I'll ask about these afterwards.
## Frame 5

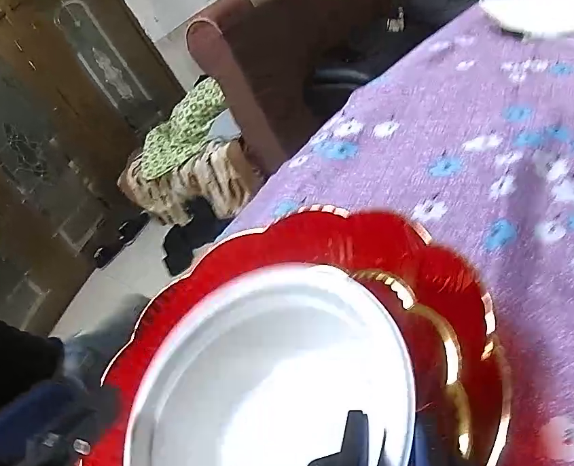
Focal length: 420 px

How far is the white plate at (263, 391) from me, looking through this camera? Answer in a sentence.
From the viewpoint of this photo, the white plate at (263, 391) is 17.3 cm away.
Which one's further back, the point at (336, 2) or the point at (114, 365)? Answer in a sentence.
Measured from the camera, the farther of the point at (336, 2) and the point at (114, 365) is the point at (336, 2).
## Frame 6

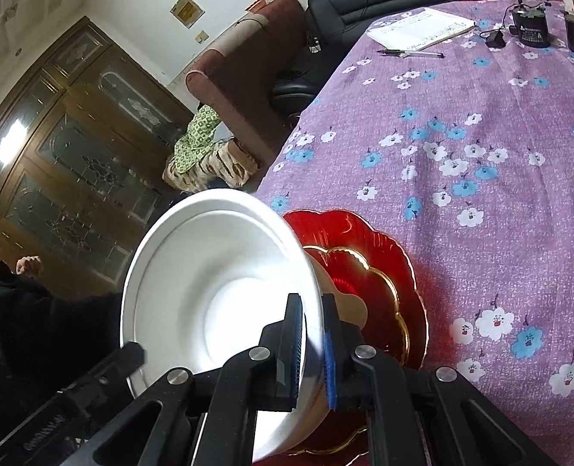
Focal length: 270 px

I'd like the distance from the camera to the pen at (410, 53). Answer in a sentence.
The pen at (410, 53) appears at a camera distance of 32.1 cm.
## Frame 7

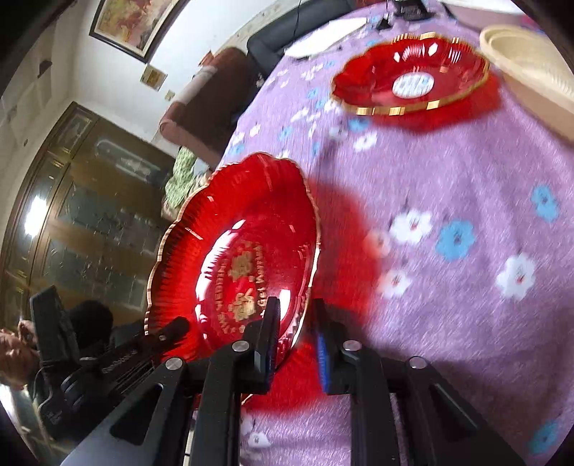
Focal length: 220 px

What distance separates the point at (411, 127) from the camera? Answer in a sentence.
From the viewpoint of this photo, the point at (411, 127) is 13.1 cm away.
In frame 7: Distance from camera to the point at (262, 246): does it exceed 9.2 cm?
Yes.
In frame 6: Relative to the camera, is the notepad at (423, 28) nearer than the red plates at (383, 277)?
No.
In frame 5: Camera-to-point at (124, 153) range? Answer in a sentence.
Relative to the camera, the point at (124, 153) sits at a depth of 297.9 cm.
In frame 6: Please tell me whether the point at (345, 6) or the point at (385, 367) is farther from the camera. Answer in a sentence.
Between the point at (345, 6) and the point at (385, 367), the more distant from the lens is the point at (345, 6).
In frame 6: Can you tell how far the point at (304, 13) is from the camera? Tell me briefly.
The depth of the point at (304, 13) is 130.1 cm.
